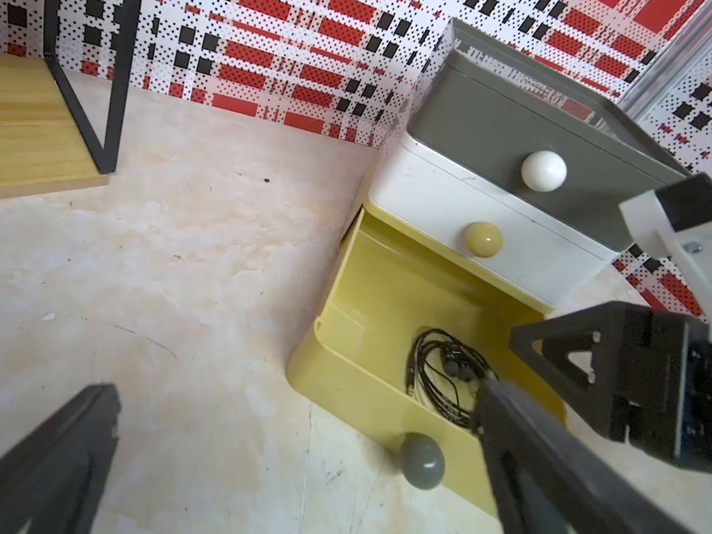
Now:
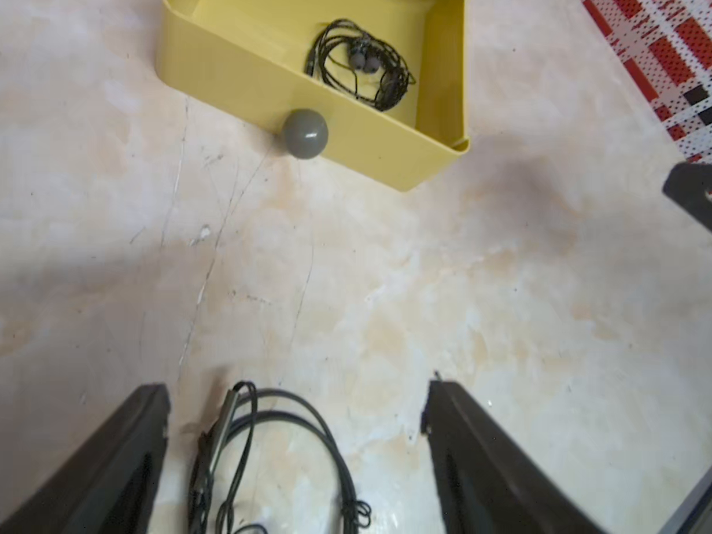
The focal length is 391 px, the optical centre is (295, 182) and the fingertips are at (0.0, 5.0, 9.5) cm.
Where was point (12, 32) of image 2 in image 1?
[185, 337]
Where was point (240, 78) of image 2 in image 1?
[362, 397]
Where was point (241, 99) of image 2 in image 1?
[359, 413]
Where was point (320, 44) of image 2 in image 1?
[417, 350]
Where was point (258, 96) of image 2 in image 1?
[375, 413]
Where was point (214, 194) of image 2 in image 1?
[335, 520]
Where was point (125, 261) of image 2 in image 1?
out of view
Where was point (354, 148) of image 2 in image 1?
[463, 475]
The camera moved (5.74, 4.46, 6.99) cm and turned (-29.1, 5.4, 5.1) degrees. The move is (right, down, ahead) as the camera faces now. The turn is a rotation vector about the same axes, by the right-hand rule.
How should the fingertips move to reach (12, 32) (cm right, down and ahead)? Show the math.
In image 1: (185, 337)
Lens distortion: small
Corrected for the turn = (185, 337) rotated by (29.1, -5.4, -5.1) degrees = (158, 143)
Disparity in x = 158 - 12 = 146 px
Pixels from centre = 158 - 295 = -137 px
Depth = (focal length * move right - pixels from centre * move ahead) / disparity = (391 * 5.74 - (-137) * 6.99) / 146 = (2244.34 - (-957.63)) / 146 = 3201.97 / 146 = 21.9 cm
Right of the camera ≈ -16.0 cm
Down from the camera ≈ -7.9 cm
Offset = (right, down, depth) - fingertips = (-16.0, -7.9, 21.9) - (0.0, 5.0, 9.5) = (-16.0, -12.9, 12.4) cm
Between the fingers? no
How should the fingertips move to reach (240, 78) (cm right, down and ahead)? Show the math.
In image 1: (362, 397)
Lens distortion: small, but non-square pixels can throw off triangulation
Depth ≈ 22.9 cm
Right of the camera ≈ -3.2 cm
Down from the camera ≈ -5.7 cm
Offset = (right, down, depth) - fingertips = (-3.2, -5.7, 22.9) - (0.0, 5.0, 9.5) = (-3.2, -10.7, 13.4) cm
Between the fingers? no
